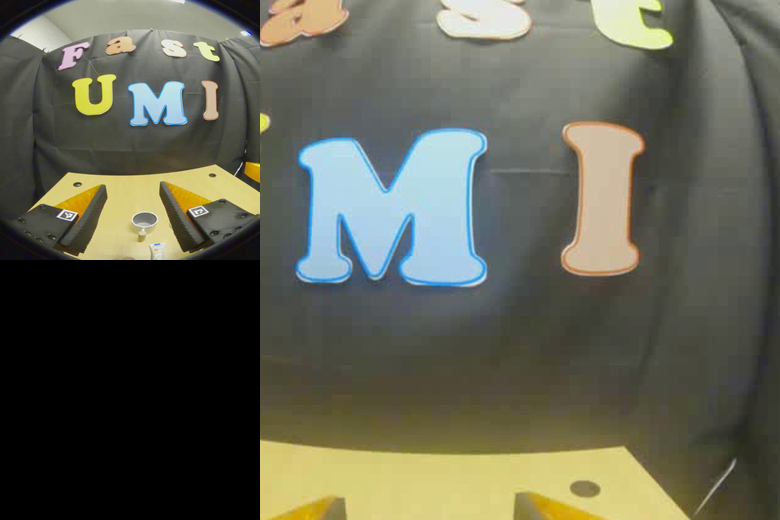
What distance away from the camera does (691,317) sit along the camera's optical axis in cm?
73.2

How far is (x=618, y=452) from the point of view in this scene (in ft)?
2.225

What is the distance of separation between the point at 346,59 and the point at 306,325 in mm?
588

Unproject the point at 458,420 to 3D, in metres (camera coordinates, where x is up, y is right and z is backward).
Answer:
(-0.338, -0.107, -0.706)

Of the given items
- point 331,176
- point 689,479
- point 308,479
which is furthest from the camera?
point 689,479

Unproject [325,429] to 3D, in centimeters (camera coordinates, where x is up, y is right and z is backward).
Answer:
(-36.8, -37.4, -66.7)

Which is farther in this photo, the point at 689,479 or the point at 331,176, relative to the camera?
the point at 689,479

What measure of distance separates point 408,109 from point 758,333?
82.1cm

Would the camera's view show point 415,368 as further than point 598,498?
Yes

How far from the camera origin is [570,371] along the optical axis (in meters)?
0.728

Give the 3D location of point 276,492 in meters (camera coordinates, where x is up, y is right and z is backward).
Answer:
(-0.382, -0.349, -0.429)

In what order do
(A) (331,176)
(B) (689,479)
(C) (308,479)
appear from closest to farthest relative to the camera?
(C) (308,479), (A) (331,176), (B) (689,479)

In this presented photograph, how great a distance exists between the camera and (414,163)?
65.9 centimetres

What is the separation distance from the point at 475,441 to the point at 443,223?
468 millimetres

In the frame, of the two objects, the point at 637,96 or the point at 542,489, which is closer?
the point at 542,489

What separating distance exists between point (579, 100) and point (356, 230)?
47.4cm

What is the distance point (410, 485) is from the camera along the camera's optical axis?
0.520 meters

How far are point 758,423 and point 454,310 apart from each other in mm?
694

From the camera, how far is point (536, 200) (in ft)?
2.260

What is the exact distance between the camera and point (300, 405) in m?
0.660

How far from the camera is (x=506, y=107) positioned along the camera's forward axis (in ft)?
2.221

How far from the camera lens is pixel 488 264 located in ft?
2.247

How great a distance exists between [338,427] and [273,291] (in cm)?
33.0
